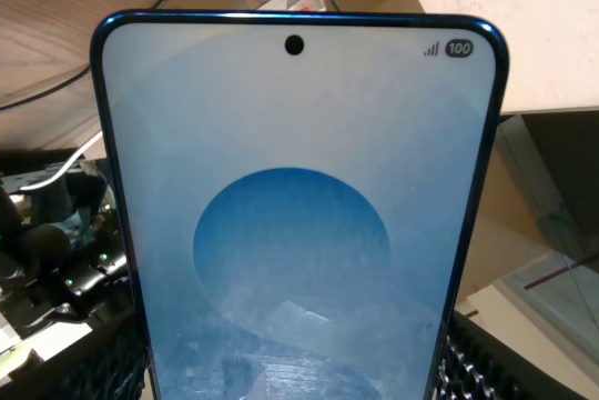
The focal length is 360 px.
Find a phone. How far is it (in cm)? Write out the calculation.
Position in the image: (298, 123)
Opposite edges: (118, 204), (476, 208)
Apparent span = √((476 - 118)² + (208 - 204)²) = 358 px
True span ≈ 7.5 cm
Depth = focal length × true span / apparent span = 360 × 7.5 / 358 = 7.5 cm
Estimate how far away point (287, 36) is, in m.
0.06
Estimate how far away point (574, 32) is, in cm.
48.2
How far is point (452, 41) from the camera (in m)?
0.06
